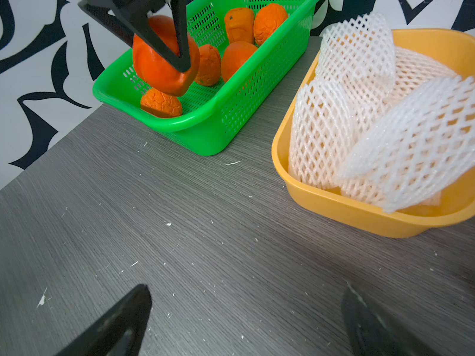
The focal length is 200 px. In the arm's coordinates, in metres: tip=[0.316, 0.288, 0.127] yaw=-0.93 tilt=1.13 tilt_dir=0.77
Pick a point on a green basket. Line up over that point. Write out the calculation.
Green basket: at (218, 108)
Spot straight below the gripper: (281, 316)
Offset right in the picture ~ -0.039 m
Offset up in the picture ~ 0.173 m
Picture right, in the arm's axes = (cos(yaw), sin(yaw)) = (cos(-0.93), sin(-0.93)) = (0.598, -0.802)
Picture up, in the arm's axes = (-sin(yaw), cos(yaw)) = (0.802, 0.598)
Move = offset right * picture right + offset up * picture up = -0.039 * (0.598, -0.802) + 0.173 * (0.802, 0.598) = (0.115, 0.135) m
Target = tip + move = (0.316, 0.288) + (0.115, 0.135) = (0.431, 0.423) m
Length of the move = sqrt(0.115**2 + 0.135**2) = 0.177 m
Lined up already (within 0.02 m)? 0.177 >= 0.02, so no
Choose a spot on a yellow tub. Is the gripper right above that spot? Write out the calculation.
Yellow tub: at (452, 47)
Spot straight below the gripper: (281, 316)
Offset right in the picture ~ 0.225 m
Offset up in the picture ~ 0.235 m
Picture right, in the arm's axes = (cos(yaw), sin(yaw)) = (cos(-0.93), sin(-0.93)) = (0.598, -0.802)
Picture up, in the arm's axes = (-sin(yaw), cos(yaw)) = (0.802, 0.598)
Move = offset right * picture right + offset up * picture up = 0.225 * (0.598, -0.802) + 0.235 * (0.802, 0.598) = (0.323, -0.040) m
Target = tip + move = (0.316, 0.288) + (0.323, -0.040) = (0.639, 0.248) m
Length of the move = sqrt(0.323**2 + (-0.040)**2) = 0.325 m
Lined up (within 0.02 m)? 0.325 >= 0.02, so no
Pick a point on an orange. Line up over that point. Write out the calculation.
Orange: at (240, 49)
Spot straight below the gripper: (281, 316)
Offset right in the picture ~ -0.023 m
Offset up in the picture ~ 0.323 m
Picture right, in the arm's axes = (cos(yaw), sin(yaw)) = (cos(-0.93), sin(-0.93)) = (0.598, -0.802)
Picture up, in the arm's axes = (-sin(yaw), cos(yaw)) = (0.802, 0.598)
Move = offset right * picture right + offset up * picture up = -0.023 * (0.598, -0.802) + 0.323 * (0.802, 0.598) = (0.245, 0.212) m
Target = tip + move = (0.316, 0.288) + (0.245, 0.212) = (0.561, 0.500) m
Length of the move = sqrt(0.245**2 + 0.212**2) = 0.324 m
Lined up already (within 0.02 m)? 0.324 >= 0.02, so no
